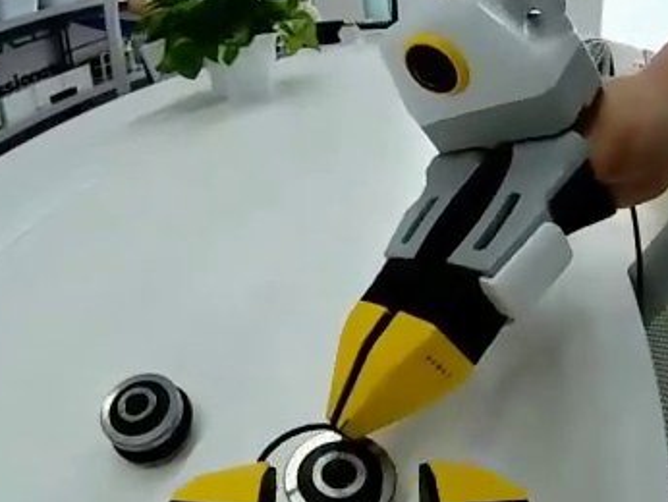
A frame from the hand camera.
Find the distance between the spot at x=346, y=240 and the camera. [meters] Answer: 0.295 m
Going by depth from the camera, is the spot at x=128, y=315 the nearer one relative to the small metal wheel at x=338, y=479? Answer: no
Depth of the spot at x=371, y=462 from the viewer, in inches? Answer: 5.3 in
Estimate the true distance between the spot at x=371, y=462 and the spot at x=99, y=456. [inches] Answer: 5.2 in
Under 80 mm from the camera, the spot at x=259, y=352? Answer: no
